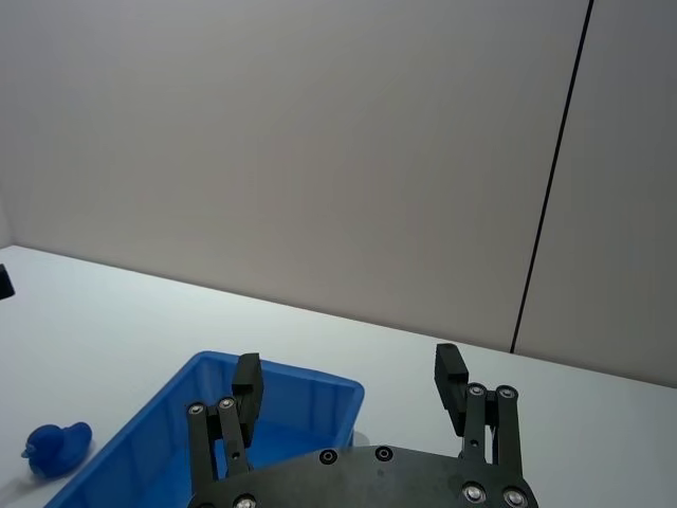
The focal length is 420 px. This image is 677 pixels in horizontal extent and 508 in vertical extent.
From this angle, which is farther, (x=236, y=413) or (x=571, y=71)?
(x=571, y=71)

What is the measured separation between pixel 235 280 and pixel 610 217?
527mm

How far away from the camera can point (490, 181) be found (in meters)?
0.495

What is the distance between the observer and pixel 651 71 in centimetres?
40.4

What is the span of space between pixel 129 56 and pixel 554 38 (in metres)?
0.559

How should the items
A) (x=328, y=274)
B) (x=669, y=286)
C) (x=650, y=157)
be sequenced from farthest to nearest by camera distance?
(x=328, y=274) → (x=669, y=286) → (x=650, y=157)

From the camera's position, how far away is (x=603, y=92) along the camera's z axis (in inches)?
16.70

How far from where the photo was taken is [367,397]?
1.552ft

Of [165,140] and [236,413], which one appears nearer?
[236,413]

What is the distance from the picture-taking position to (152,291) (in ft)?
2.217

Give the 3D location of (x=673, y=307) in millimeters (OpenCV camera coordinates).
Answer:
(383, 60, 470)

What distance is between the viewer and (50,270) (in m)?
0.728

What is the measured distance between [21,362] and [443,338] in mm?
545

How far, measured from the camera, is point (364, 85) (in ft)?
1.661

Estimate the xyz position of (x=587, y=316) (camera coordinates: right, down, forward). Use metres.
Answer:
(0.309, 0.077, 0.509)

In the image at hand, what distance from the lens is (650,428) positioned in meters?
0.438

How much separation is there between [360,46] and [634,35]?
27.8 cm

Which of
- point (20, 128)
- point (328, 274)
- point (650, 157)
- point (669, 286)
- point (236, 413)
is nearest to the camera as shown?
point (236, 413)

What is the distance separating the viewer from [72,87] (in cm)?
65.6

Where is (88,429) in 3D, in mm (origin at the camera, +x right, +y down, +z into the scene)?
(-234, 165, 389)

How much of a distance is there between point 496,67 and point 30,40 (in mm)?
701

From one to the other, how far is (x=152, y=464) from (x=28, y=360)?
27.5 cm

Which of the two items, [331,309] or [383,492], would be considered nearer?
[383,492]
